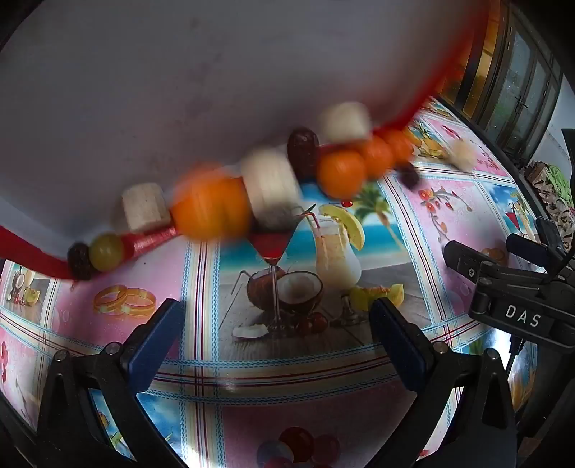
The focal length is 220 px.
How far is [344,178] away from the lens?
13.8 centimetres

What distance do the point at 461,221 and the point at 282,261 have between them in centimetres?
16.5

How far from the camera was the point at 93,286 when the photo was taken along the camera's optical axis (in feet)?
0.379

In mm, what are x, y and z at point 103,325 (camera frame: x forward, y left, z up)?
(101, 111, -58)

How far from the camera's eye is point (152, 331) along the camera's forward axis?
2.99 inches

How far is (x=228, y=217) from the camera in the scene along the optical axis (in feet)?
0.389

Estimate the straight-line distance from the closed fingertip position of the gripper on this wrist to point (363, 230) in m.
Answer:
0.071

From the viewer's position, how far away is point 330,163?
0.450 ft

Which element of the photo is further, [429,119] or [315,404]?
[429,119]

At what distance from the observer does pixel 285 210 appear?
12.3cm

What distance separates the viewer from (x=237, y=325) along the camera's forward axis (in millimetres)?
107

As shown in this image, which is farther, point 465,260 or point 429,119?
point 429,119

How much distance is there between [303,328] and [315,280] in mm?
28

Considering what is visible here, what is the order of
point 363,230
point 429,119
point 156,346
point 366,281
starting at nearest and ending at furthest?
1. point 156,346
2. point 366,281
3. point 363,230
4. point 429,119

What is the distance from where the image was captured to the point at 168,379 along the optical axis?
8.8 centimetres

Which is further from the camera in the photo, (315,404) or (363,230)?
(363,230)

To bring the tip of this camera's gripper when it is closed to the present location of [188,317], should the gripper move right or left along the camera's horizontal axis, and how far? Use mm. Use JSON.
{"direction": "left", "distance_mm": 48}

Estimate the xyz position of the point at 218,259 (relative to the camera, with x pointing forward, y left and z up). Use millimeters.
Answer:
(130, 35, -14)

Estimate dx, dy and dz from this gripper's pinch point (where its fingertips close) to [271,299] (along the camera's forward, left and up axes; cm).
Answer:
(-1.5, 0.2, 0.1)

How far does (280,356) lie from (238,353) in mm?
21

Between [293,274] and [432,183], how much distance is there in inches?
6.48

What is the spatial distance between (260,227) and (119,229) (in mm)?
111

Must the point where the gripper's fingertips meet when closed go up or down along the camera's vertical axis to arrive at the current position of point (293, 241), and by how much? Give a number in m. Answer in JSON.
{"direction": "up", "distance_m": 0.031}

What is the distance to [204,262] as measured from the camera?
0.420ft

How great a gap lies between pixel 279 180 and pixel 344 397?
117 millimetres

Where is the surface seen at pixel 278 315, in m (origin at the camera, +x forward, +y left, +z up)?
(0.111, -0.001, -0.041)

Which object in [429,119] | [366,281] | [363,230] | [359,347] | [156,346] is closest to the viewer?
[156,346]
